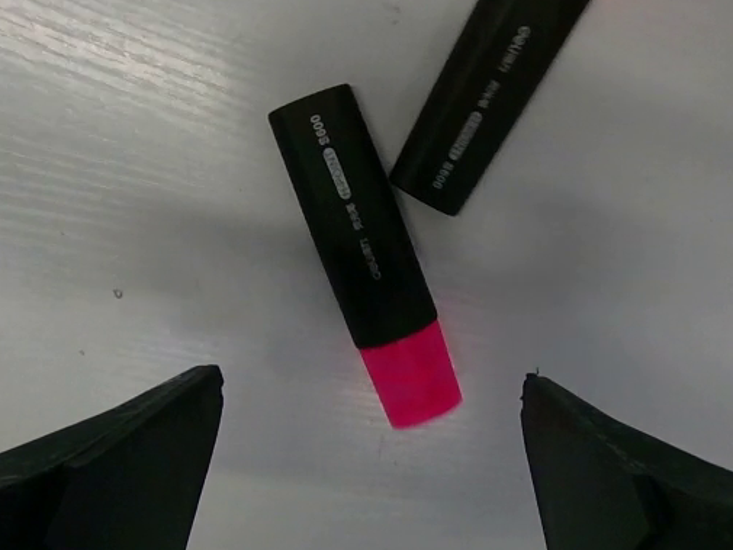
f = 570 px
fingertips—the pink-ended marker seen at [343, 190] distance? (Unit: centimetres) 5.2 centimetres
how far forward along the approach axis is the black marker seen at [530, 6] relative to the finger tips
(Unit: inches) 2.8 inches
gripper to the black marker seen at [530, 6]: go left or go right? Right
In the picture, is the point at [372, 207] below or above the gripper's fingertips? Above
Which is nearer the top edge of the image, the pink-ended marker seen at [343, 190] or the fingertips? The pink-ended marker seen at [343, 190]
